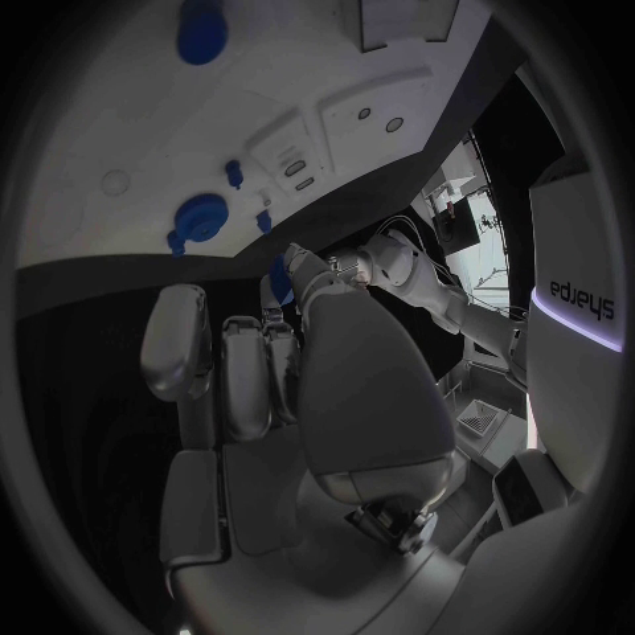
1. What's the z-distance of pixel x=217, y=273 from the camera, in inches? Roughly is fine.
Approximately 15 in
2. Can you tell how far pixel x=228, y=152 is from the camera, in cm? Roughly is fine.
Approximately 12 cm
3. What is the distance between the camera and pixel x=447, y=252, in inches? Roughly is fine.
Approximately 55 in
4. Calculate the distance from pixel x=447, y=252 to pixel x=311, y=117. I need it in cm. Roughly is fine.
Approximately 186 cm
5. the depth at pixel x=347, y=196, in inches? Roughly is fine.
Approximately 12 in
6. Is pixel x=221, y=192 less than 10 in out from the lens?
Yes
